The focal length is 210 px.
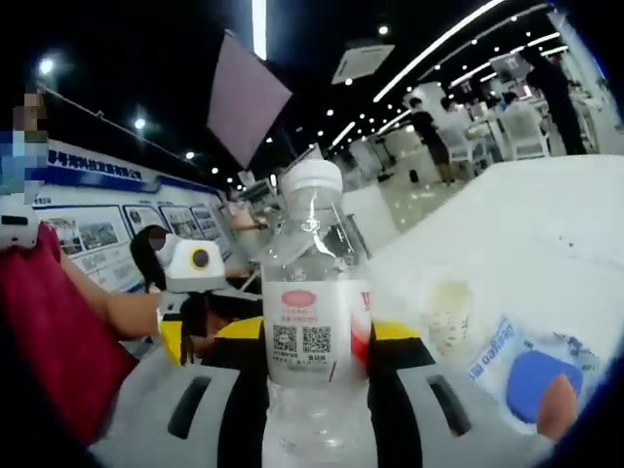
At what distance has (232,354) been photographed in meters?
0.068

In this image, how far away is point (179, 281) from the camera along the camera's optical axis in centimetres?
19.4

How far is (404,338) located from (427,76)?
5.992m

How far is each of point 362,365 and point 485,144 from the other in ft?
10.760

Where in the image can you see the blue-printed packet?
[530,374]

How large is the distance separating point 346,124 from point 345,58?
9.939 feet

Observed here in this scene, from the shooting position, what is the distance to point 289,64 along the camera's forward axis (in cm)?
224.2

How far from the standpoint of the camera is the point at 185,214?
2822 mm

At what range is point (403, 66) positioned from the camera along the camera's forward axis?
323.0cm

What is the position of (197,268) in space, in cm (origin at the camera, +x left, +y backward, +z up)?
(14.2, -21.3, -4.6)

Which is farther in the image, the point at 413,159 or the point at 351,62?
the point at 413,159

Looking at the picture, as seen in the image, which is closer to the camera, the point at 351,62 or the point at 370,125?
the point at 351,62

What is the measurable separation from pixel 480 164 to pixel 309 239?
3115 millimetres

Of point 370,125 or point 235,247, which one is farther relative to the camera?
point 370,125

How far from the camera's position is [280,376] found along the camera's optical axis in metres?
0.076

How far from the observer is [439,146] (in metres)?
2.735

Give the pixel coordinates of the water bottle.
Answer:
(315, 323)

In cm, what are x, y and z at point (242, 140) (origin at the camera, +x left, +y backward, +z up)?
(31.5, -77.6, 37.4)

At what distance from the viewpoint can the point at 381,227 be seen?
2.026 meters
